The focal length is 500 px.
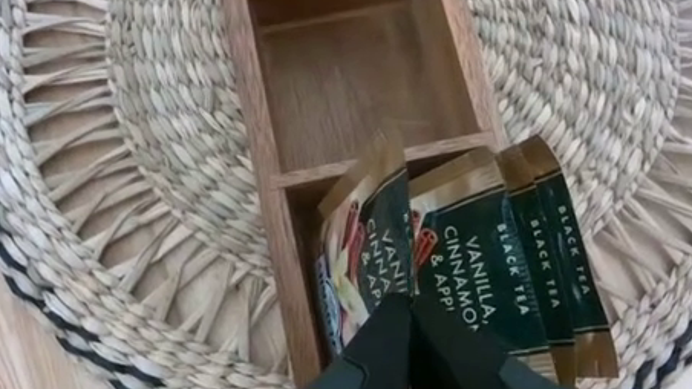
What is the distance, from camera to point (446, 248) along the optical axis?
0.13m

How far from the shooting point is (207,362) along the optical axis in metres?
0.19

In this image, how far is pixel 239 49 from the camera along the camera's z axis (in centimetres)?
16.4

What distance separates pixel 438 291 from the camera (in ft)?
0.43

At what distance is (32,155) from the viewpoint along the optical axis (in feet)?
0.67

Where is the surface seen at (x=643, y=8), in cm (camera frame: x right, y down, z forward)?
(13.6, -8.5, 22.7)

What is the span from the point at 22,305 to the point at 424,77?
0.18 m

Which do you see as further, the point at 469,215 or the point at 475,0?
the point at 475,0

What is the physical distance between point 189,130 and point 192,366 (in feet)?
0.31

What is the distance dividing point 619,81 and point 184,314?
8.15 inches

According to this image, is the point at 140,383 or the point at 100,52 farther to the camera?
the point at 100,52

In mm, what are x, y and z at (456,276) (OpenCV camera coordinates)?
(30, 22, 131)

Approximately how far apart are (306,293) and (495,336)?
0.05 m

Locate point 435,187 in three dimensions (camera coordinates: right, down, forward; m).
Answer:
(0.026, -0.002, 0.142)

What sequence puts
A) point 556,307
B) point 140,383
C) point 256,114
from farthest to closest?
point 140,383, point 256,114, point 556,307

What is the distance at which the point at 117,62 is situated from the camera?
21.6cm

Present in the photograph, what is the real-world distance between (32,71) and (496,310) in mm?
210

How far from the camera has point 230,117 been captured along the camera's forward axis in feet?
0.69

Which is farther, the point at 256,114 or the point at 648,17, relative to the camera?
the point at 648,17

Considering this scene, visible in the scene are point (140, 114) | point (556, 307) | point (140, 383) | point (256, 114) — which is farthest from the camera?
point (140, 114)

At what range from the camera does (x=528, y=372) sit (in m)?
0.07

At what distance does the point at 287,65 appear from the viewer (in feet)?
0.67

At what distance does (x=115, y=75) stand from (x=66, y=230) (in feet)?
0.22
